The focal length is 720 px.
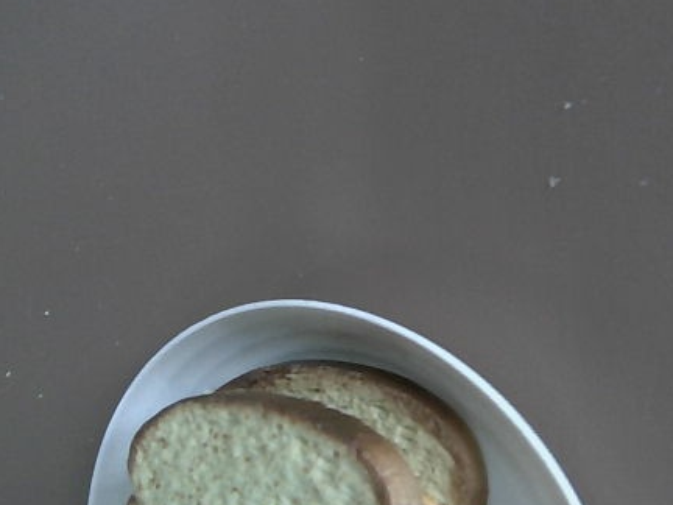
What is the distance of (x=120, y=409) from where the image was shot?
278 millimetres

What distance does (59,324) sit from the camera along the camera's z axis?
33.3cm

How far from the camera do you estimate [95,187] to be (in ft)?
1.047

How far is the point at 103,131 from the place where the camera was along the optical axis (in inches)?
12.45

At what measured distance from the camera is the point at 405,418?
0.214m

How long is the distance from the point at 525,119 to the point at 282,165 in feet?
0.301

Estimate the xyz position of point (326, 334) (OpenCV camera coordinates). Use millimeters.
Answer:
(-3, 28, 242)

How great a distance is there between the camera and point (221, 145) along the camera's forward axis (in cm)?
28.3

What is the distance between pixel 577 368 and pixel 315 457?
84mm

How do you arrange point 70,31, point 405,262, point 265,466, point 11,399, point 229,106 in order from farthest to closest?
point 11,399
point 70,31
point 229,106
point 405,262
point 265,466

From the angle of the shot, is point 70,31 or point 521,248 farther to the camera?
point 70,31

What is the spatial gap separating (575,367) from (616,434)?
0.022 m

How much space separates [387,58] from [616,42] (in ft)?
0.245

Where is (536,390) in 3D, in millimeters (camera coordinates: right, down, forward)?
(62, 43, 221)

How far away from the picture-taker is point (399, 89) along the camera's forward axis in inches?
9.60

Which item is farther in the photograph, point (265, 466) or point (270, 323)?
point (270, 323)

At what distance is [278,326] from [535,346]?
86 mm

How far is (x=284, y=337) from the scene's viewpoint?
0.817 ft

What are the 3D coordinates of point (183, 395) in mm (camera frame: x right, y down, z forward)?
(-58, 54, 275)

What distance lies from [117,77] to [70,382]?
0.449 ft

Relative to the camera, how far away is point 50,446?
0.338 metres

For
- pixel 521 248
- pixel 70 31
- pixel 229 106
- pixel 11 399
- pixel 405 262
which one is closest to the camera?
pixel 521 248

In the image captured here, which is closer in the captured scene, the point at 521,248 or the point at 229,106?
the point at 521,248
